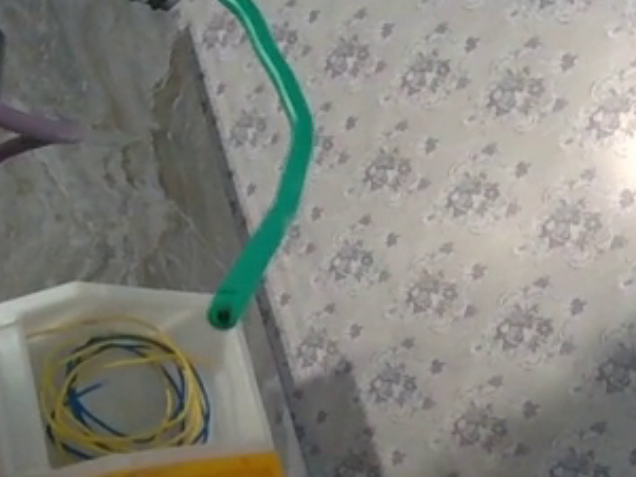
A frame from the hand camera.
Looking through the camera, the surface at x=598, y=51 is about 24.4 in away.
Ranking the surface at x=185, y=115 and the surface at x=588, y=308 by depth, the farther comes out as the surface at x=185, y=115.
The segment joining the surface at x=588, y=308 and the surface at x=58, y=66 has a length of 18.8 in.
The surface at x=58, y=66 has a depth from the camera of 28.4 in.
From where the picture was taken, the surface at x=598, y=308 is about 23.6 in away.
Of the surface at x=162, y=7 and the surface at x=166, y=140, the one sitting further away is the surface at x=162, y=7.
